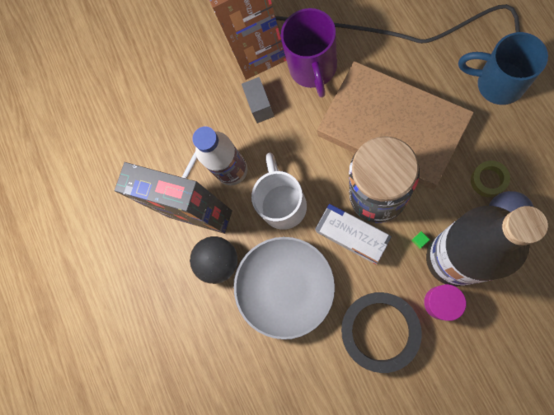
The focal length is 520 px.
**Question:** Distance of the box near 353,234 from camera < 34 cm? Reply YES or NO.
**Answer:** NO

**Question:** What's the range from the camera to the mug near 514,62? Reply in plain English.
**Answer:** The camera sees the mug near 514,62 at a depth of 73.9 cm.

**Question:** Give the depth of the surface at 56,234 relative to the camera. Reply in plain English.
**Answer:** The surface at 56,234 is at a depth of 79.9 cm.

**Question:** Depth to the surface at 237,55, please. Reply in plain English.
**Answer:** The surface at 237,55 appears at a camera distance of 72.8 cm.

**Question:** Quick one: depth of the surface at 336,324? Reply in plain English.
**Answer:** From where the picture was taken, the surface at 336,324 is about 71.5 cm away.

